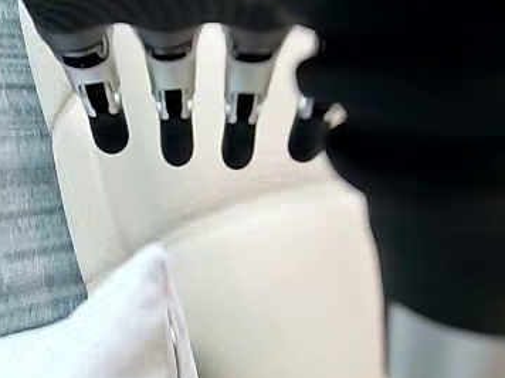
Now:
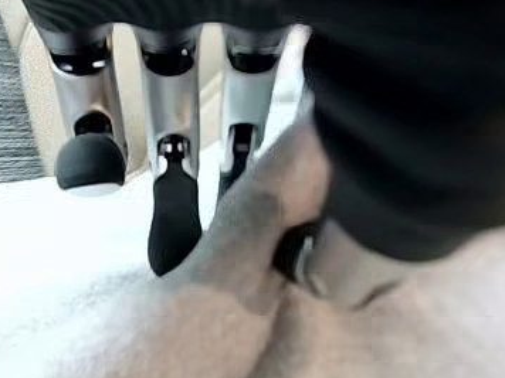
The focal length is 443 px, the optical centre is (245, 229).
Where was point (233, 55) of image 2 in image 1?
on the gripper
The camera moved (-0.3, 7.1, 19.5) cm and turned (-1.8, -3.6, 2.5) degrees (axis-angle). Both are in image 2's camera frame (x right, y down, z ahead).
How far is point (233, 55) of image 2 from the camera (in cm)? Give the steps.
Same point in image 1: it moves with the camera, so can't triangulate
Estimated depth ≈ 12.5 cm
